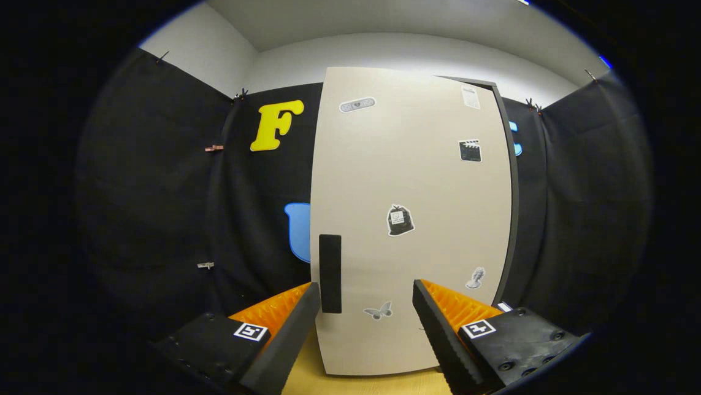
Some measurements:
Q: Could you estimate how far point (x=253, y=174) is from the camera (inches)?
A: approx. 33.1 inches
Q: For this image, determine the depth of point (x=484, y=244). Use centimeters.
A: approx. 24.6 centimeters
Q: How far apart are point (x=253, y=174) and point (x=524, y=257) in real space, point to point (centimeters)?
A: approx. 136.1 centimeters
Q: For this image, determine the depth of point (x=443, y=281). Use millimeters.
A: approx. 245 millimeters
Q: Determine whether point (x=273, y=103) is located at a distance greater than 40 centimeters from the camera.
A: yep
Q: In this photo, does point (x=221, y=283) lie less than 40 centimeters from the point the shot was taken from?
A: nope
